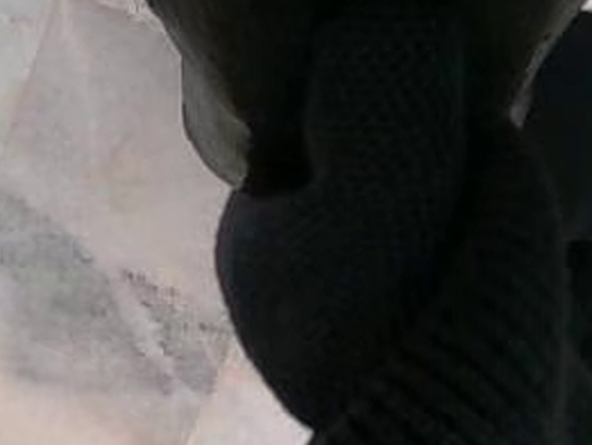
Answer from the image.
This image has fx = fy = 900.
Prompt: what depth is the surface at (64,391) at
Roughly is fine.
Response: 80 cm.

Prompt: How far does the surface at (302,64) lie from the point of view of this shot? Roughly is fine.
Response: 6 cm.

Prompt: How far back from the lens is the surface at (339,187)? Roughly is fine.
Response: 6 cm.

Prompt: whats closer to the camera the surface at (395,101) or the surface at (19,85)
Response: The surface at (395,101).

Prompt: I'd like the distance from the camera to the surface at (214,380). Roughly is fine.
Response: 81 cm.

Prompt: Guess how far the surface at (32,398) is from the lens. Roughly is fine.
Response: 80 cm.

